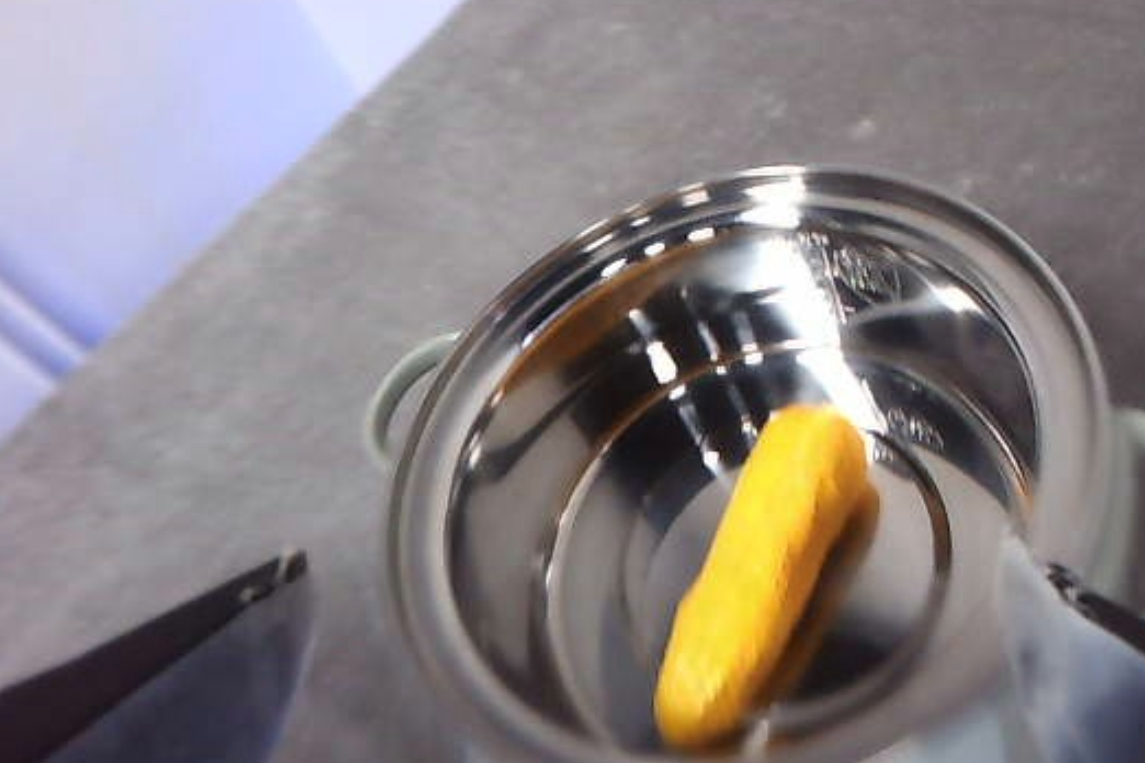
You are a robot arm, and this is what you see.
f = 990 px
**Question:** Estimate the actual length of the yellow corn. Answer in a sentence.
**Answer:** It's about 131 mm long.

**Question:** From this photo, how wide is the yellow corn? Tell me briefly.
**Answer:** Just about 39 mm.

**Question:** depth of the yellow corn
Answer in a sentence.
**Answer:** It's about 346 mm away.

